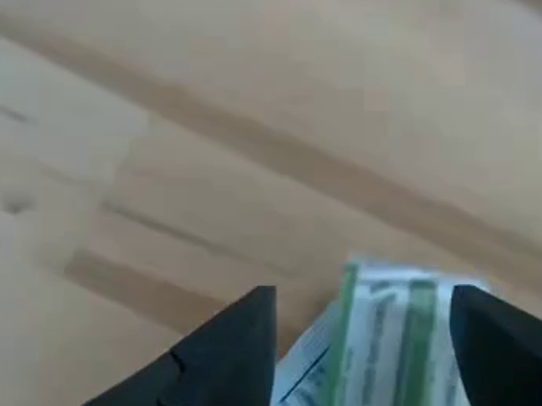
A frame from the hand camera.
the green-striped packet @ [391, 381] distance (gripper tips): 2.3 centimeters
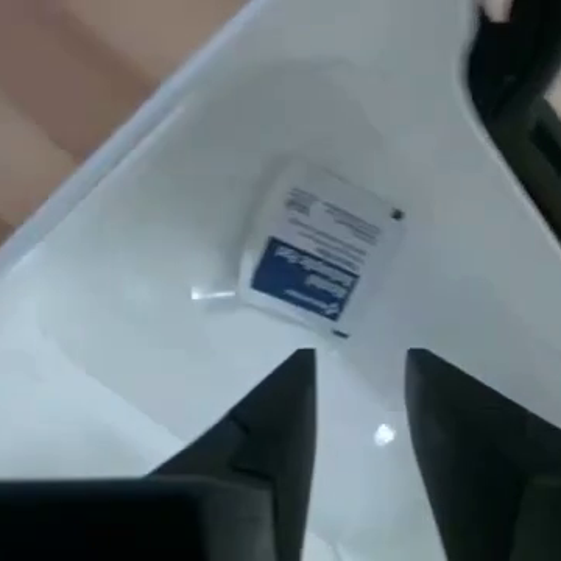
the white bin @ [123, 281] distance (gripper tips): 9.5 centimeters
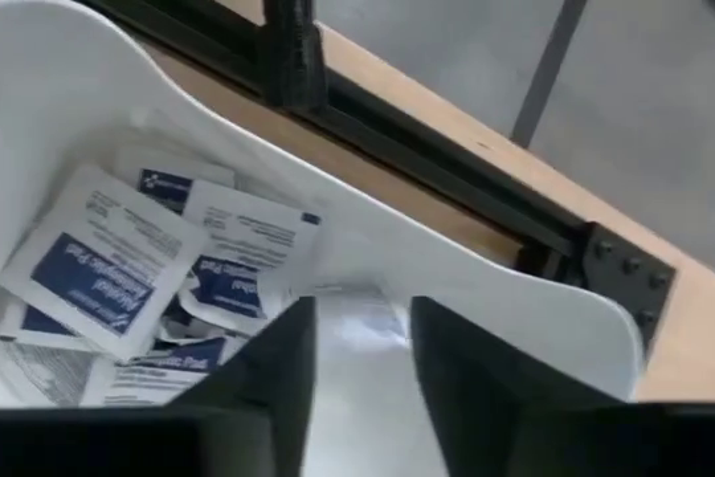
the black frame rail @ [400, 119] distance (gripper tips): 8.9 centimeters
